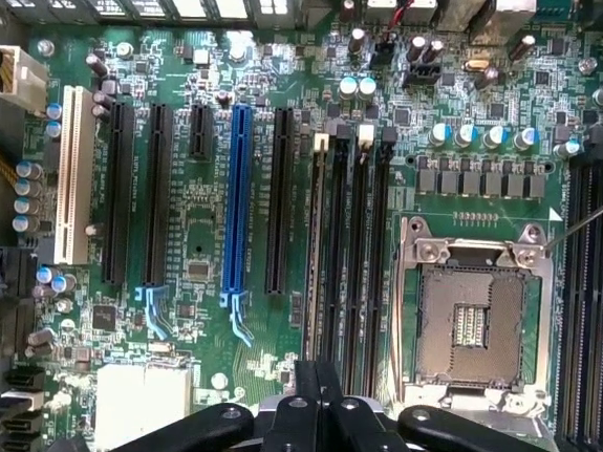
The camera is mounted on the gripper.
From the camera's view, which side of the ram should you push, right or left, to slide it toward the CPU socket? left
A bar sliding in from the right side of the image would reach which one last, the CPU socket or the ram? the ram
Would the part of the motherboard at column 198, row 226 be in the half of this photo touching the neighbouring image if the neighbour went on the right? no
